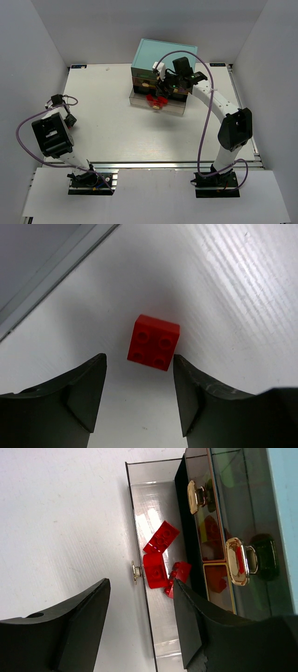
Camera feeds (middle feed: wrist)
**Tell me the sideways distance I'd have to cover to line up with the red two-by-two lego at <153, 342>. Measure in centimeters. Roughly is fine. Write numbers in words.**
right by one centimetre

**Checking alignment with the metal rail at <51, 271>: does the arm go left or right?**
left

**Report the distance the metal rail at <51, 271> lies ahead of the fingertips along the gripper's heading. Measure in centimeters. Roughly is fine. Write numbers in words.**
five centimetres

